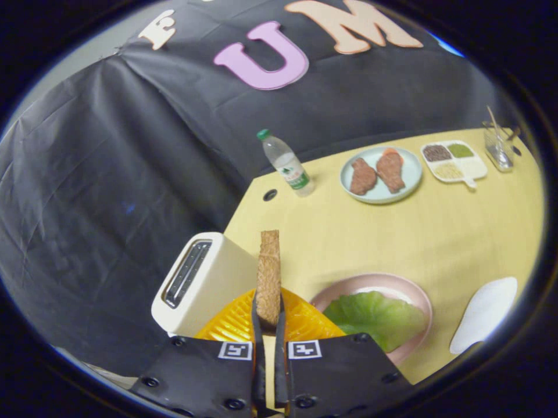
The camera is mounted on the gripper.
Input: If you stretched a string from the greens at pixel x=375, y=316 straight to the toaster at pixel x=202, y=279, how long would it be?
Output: Roughly 10 inches
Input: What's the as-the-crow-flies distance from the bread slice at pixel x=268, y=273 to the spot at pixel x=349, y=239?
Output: Roughly 10 inches
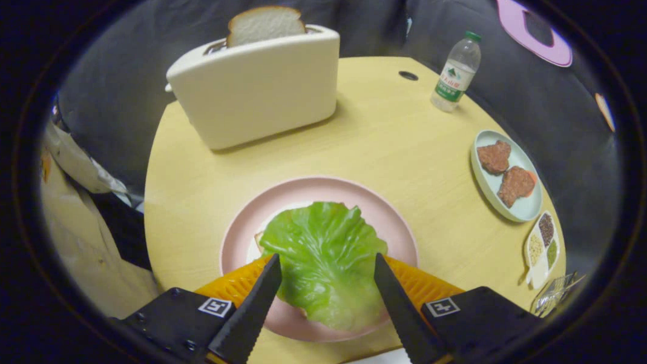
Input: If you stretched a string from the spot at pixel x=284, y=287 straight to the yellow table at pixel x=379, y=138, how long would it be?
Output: Roughly 10 inches
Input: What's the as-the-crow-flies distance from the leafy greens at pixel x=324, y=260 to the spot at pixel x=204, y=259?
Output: Roughly 6 inches
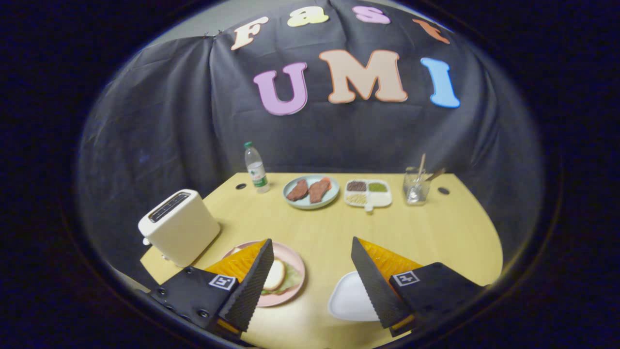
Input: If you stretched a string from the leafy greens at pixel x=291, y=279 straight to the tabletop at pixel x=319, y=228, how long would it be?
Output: Roughly 7 inches
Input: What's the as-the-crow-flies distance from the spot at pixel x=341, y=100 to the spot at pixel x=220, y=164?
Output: Roughly 32 inches
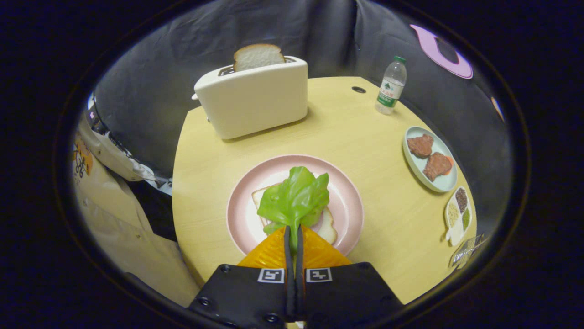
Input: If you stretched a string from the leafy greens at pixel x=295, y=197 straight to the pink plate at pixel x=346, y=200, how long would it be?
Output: Roughly 4 inches
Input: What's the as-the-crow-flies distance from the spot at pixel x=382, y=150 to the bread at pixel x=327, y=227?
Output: Roughly 9 inches
